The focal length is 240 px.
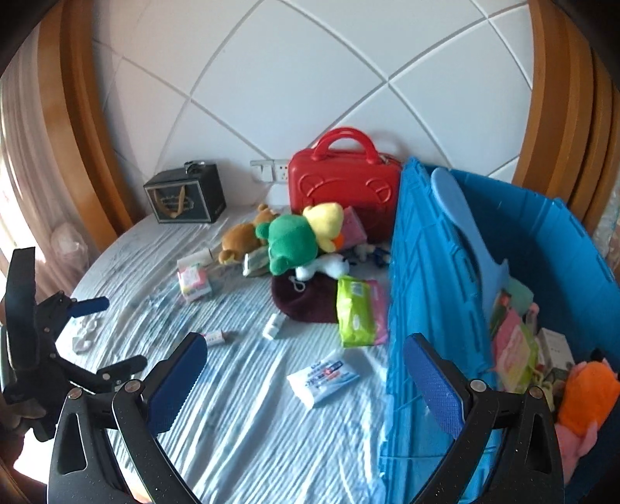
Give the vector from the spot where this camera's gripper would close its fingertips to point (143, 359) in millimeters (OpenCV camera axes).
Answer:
(-152, 51, 43)

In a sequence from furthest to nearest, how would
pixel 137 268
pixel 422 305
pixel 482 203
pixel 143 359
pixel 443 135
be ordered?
1. pixel 137 268
2. pixel 443 135
3. pixel 482 203
4. pixel 422 305
5. pixel 143 359

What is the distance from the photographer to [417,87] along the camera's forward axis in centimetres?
45.4

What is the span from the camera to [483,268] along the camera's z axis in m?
0.23

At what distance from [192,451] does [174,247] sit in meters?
0.61

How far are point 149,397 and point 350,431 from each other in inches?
15.19

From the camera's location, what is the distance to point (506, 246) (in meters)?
0.41

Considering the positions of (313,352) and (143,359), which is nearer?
(143,359)

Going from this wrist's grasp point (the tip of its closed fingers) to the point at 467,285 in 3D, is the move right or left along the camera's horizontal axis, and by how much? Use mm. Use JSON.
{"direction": "right", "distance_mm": 133}

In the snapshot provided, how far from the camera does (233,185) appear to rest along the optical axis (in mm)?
789

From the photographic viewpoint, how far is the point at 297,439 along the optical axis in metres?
0.33

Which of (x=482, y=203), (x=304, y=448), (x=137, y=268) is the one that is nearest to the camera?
(x=304, y=448)

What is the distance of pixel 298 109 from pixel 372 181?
0.996ft

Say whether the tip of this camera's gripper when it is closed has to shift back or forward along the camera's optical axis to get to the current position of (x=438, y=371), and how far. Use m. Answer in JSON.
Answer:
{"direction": "back", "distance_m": 0.052}

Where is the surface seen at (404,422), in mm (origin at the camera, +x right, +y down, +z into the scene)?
(101, 161, 191)

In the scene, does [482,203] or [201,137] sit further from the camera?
[201,137]

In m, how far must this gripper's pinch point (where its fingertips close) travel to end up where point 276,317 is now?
0.36

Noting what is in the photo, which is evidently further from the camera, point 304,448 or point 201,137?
point 201,137

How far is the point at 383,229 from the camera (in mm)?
610

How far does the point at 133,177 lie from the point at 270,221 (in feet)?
2.53

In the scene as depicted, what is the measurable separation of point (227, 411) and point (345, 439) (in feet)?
0.72

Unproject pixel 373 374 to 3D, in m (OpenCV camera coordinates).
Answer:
(0.127, 0.206, 0.406)

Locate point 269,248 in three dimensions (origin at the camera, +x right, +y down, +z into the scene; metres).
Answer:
(-0.083, -0.038, 0.538)

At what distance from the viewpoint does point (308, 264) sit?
0.53 metres

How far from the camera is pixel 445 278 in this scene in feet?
0.63

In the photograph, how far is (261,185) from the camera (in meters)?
0.78

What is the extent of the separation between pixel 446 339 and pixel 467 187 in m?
0.36
